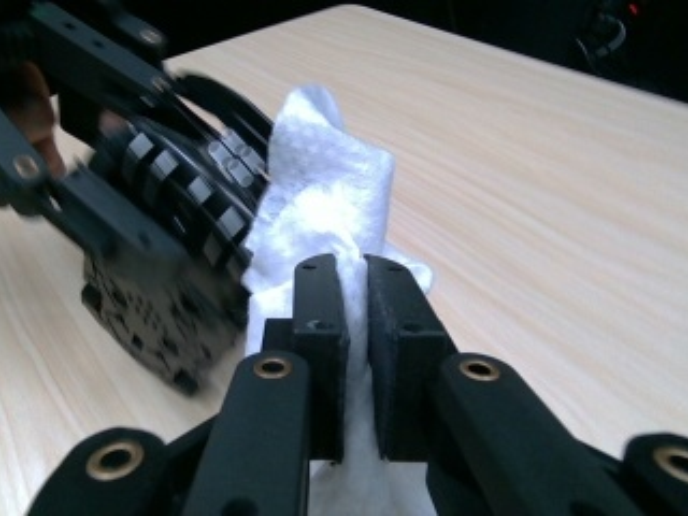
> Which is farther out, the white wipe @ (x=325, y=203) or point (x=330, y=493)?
Of the white wipe @ (x=325, y=203) and point (x=330, y=493), the more distant from the viewpoint is the white wipe @ (x=325, y=203).
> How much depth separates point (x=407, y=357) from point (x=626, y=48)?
Point (x=626, y=48) is farther from the camera than point (x=407, y=357) by 1.546 m.
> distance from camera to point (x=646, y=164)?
Point (x=646, y=164) has a depth from the camera of 0.365 m.
